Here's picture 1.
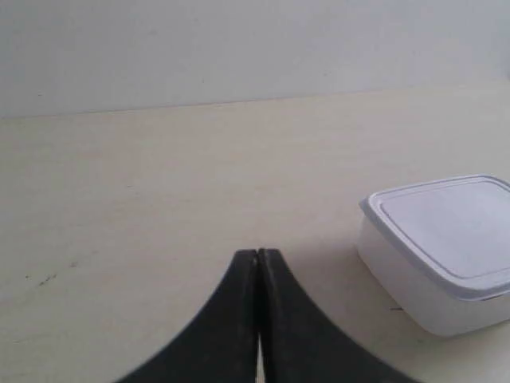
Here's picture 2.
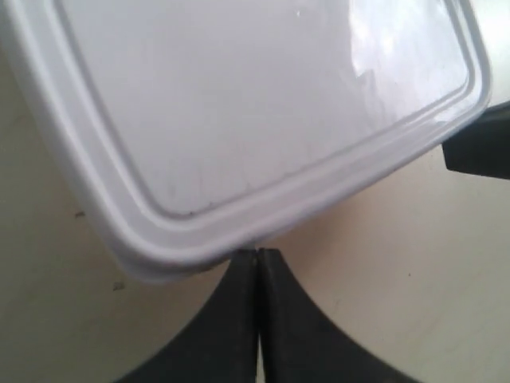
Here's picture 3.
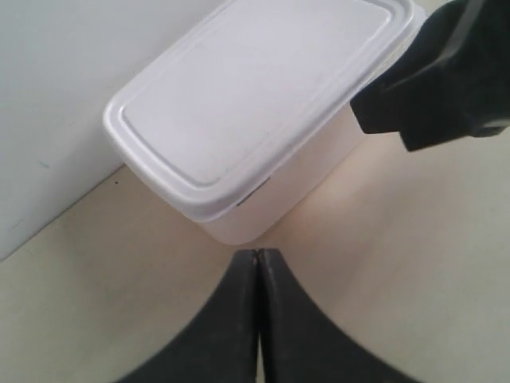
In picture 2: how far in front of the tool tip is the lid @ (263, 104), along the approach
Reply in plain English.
4.8 centimeters ahead.

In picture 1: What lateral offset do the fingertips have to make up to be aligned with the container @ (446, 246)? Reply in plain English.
15.9 centimeters right, approximately.

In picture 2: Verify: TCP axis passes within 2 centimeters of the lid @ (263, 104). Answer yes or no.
no

